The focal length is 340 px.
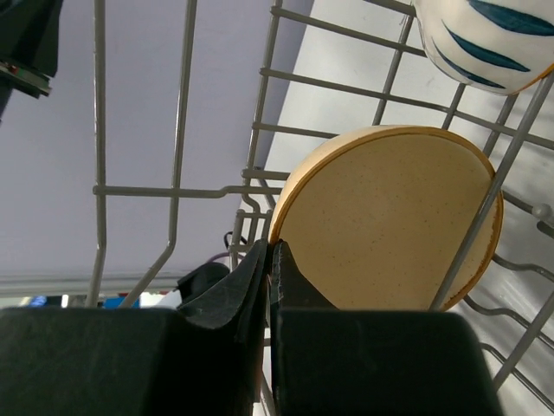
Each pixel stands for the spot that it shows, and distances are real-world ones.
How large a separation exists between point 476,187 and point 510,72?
5.0 cm

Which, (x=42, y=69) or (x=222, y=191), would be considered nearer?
(x=222, y=191)

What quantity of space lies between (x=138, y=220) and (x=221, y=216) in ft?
0.552

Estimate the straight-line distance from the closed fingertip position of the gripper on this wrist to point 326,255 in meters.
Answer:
0.028

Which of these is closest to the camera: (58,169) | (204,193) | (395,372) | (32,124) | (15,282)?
(395,372)

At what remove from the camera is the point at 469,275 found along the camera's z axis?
0.173 m

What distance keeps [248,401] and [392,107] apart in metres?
0.303

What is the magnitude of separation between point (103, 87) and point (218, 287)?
11.5cm

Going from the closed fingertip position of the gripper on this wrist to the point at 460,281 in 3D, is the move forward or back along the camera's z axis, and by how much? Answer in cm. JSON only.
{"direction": "forward", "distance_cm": 2.4}

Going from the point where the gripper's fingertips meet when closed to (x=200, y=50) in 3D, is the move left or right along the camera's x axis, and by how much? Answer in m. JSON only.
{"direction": "left", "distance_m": 0.125}

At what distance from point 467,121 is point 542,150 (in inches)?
2.31

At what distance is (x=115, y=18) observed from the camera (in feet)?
1.560

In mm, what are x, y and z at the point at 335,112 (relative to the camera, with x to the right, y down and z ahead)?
(63, -115, 418)

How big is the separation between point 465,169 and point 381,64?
0.230m

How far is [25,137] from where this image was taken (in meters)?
0.523

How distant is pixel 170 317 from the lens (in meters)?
0.034

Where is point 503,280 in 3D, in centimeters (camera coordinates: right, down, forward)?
(14.0, 4.7, 21.5)

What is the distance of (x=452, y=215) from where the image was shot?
0.162 m

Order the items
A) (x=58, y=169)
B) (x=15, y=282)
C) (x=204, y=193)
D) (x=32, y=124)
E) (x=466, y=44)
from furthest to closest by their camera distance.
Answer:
(x=15, y=282) > (x=58, y=169) > (x=32, y=124) > (x=204, y=193) > (x=466, y=44)

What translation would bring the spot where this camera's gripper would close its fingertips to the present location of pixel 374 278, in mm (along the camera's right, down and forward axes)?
(51, 18, 21)

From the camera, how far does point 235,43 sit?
53.5 cm

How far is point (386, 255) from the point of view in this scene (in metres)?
0.168

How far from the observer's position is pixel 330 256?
0.530ft

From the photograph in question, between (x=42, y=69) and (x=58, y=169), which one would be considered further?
(x=58, y=169)

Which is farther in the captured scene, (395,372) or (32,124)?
(32,124)

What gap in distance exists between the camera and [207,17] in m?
0.505

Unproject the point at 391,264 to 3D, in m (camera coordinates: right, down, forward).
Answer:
(0.054, 0.029, 0.170)
